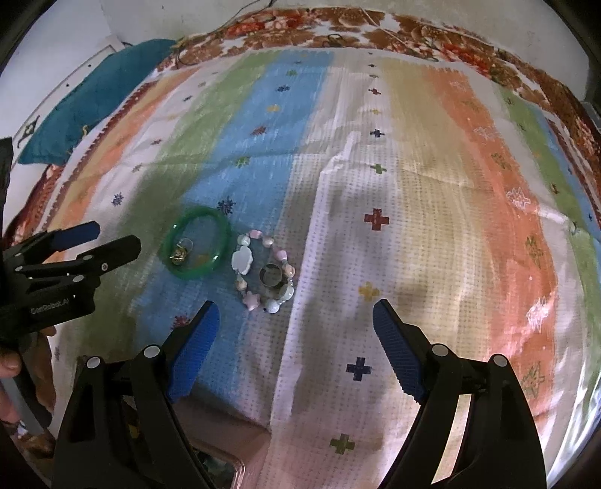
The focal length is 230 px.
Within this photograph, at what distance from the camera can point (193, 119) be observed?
0.980 feet

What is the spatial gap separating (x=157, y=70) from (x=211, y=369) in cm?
88.7

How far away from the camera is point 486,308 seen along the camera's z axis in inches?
5.46

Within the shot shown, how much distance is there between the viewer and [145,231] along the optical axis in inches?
8.42

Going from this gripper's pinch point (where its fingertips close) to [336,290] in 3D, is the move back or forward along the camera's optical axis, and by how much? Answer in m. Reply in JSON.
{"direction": "forward", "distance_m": 0.033}

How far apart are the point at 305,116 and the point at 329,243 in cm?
17.8

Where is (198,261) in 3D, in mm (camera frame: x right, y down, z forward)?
(-91, 14, 191)

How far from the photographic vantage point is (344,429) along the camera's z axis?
0.115 metres

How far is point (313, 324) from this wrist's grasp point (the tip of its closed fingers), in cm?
3.1

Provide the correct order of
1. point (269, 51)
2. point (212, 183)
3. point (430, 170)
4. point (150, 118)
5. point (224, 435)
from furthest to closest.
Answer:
point (269, 51)
point (150, 118)
point (212, 183)
point (430, 170)
point (224, 435)

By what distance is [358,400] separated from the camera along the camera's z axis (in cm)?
12.3

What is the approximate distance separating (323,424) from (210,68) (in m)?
0.656

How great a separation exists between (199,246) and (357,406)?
18.2 centimetres

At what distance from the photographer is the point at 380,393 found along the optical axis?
0.124m

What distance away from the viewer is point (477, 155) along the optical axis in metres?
0.205

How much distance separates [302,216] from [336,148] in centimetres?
8.8

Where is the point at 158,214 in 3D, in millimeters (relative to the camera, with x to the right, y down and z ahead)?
(-159, -35, 223)

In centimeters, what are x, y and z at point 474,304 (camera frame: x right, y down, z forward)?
(14.0, 4.7, 14.2)

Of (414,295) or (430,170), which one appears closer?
(414,295)

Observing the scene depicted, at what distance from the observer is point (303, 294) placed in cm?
16.4

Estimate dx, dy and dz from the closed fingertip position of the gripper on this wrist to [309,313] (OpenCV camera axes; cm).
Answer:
(0.5, 1.1, 2.8)

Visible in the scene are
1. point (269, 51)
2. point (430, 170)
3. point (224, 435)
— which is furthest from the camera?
point (269, 51)

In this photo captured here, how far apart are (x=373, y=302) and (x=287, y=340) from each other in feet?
0.219

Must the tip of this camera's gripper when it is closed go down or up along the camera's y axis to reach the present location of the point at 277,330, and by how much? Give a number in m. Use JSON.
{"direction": "down", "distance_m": 0.023}

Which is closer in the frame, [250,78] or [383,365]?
[383,365]

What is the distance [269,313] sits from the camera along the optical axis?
161mm

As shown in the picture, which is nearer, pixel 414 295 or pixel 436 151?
pixel 414 295
